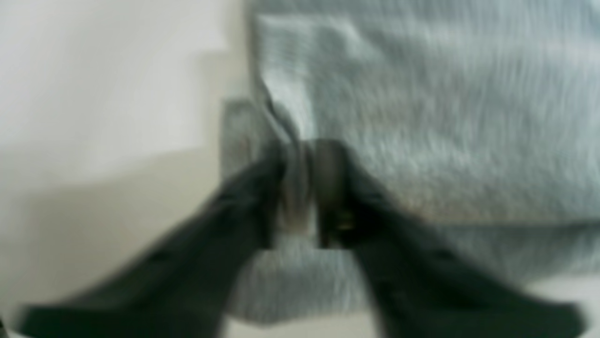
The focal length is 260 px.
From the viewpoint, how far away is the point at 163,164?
0.562ft

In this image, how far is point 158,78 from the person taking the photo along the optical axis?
16.3 cm

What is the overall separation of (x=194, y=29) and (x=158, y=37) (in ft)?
0.084

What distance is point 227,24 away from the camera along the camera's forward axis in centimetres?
15.0

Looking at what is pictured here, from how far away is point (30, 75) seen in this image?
178 mm

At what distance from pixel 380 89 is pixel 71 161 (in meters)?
0.219

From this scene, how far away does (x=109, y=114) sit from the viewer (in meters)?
0.173

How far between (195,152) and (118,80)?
0.234ft

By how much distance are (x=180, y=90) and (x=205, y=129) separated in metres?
0.029

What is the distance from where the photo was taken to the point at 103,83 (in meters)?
0.170

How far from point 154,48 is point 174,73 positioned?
21 mm

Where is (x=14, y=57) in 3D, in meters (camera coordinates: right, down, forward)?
(-0.210, -0.083, 0.178)

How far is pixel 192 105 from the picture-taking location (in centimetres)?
16.2

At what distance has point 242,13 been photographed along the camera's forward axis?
145 millimetres

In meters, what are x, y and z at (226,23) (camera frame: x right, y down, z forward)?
(-0.047, -0.088, 0.150)

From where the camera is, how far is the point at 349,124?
129mm

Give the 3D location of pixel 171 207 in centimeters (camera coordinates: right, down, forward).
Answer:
(-9.0, 2.4, 17.1)

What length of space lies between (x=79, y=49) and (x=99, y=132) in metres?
0.056
